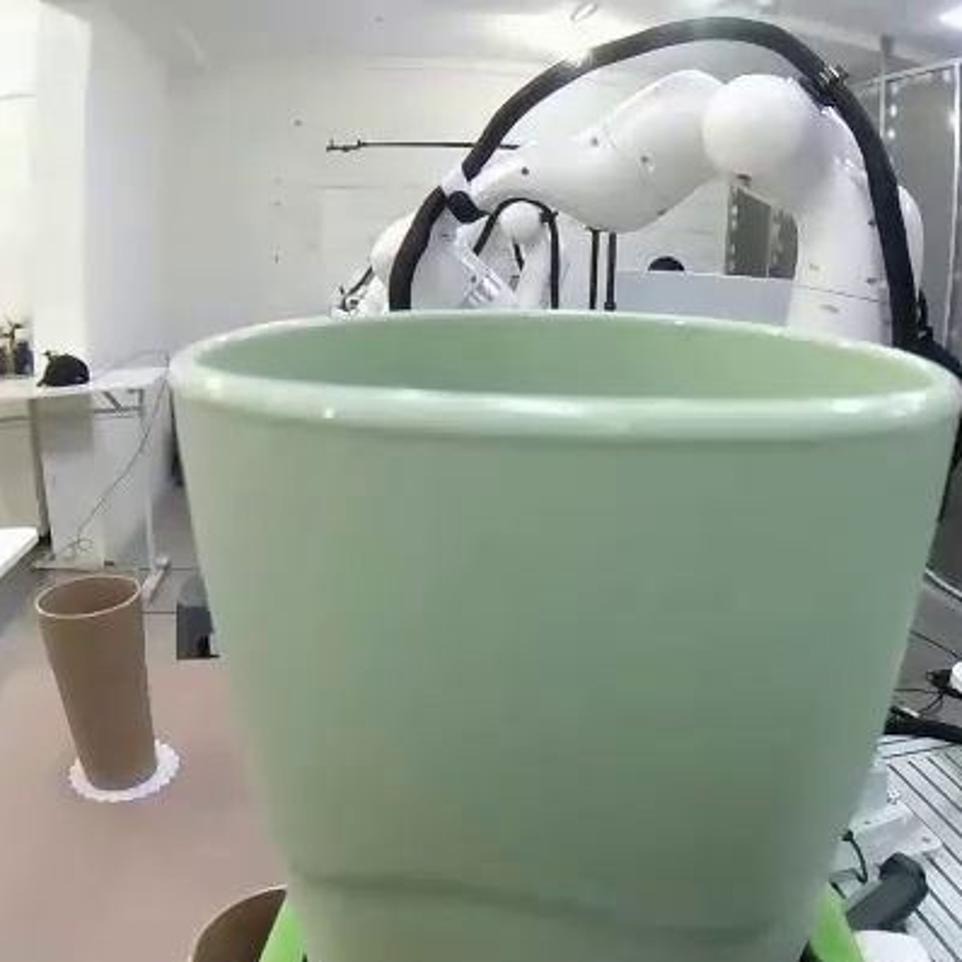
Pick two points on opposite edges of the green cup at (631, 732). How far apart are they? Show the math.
Physical size ≈ 5.7 cm
Endpoints: (245, 732), (878, 732)
Size in the image = 878 - 245 = 633 px
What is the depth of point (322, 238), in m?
4.262
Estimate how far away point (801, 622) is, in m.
0.063
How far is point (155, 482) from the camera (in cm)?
360.2
